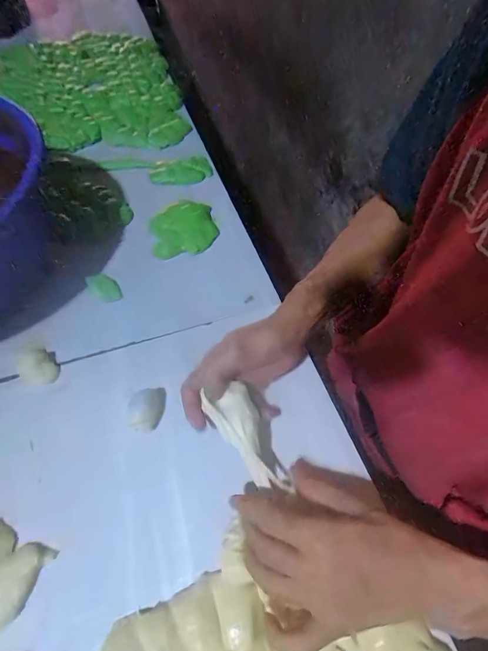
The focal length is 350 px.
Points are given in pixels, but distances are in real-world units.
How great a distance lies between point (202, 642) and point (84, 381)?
286 mm

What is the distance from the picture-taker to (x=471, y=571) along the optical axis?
0.239 metres

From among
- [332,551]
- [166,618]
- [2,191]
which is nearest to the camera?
[332,551]

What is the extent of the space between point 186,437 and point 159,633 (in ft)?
0.669

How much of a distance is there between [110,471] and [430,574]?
0.345 meters

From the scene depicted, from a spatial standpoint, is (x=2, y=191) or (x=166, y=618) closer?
(x=166, y=618)

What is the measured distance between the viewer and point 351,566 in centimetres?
24.5

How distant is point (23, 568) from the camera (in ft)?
1.002

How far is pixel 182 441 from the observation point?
17.79 inches

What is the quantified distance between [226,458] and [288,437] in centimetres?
11.7

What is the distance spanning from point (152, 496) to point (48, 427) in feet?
0.488

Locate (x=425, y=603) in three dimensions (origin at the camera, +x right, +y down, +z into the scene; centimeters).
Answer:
(12.0, 18.4, 23.3)

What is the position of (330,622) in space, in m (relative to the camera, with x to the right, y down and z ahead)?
(0.059, 0.203, 0.240)

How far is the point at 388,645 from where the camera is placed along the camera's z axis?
261 mm

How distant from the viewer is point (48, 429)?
1.339 ft

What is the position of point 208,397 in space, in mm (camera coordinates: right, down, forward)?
(-34, 69, 335)

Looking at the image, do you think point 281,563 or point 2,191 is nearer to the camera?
point 281,563

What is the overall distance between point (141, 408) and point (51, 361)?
14.3 centimetres

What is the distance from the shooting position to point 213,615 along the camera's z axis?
28.0cm

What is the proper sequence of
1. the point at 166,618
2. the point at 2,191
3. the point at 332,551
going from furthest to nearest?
the point at 2,191, the point at 166,618, the point at 332,551

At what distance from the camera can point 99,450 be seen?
427 millimetres

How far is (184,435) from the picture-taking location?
1.487ft

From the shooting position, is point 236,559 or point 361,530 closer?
point 361,530
